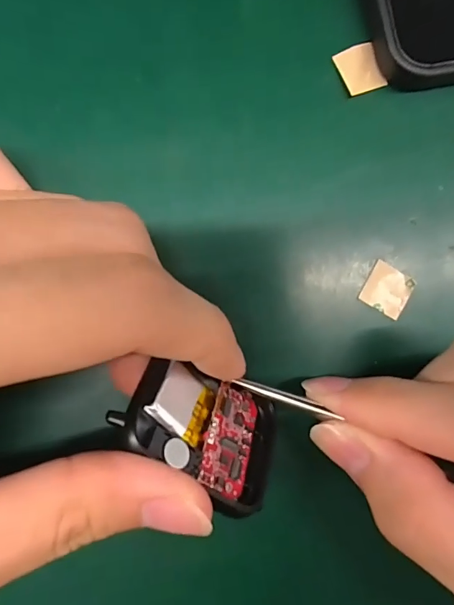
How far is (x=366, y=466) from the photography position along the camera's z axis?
0.109m

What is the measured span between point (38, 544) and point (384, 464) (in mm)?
81

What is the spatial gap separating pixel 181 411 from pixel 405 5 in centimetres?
27.9

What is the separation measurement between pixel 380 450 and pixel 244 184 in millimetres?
211

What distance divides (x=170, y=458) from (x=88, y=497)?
0.069ft

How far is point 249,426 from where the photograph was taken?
123 mm

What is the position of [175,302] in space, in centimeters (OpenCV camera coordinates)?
(-1.0, 0.0, 8.4)

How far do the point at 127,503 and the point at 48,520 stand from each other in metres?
0.016

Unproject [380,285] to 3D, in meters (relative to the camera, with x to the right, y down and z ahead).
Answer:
(0.051, -0.006, 0.139)

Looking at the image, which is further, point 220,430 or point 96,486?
point 220,430

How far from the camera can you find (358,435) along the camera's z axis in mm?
111

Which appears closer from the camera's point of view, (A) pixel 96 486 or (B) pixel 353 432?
(A) pixel 96 486

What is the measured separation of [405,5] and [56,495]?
0.310m

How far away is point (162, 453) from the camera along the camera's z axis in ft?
0.329

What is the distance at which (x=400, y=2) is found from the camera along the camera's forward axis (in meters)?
0.255

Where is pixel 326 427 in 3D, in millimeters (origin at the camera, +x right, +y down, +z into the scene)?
(28, 35, 116)

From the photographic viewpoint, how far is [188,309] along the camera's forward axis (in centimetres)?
8.9

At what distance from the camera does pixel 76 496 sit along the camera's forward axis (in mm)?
87

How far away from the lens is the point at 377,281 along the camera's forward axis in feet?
0.457

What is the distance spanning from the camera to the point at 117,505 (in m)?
0.089
